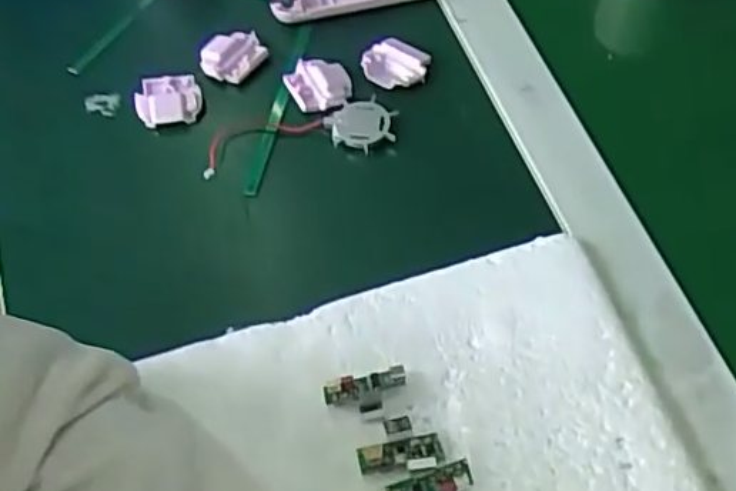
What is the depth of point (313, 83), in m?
0.47
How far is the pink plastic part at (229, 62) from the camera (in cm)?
50.3
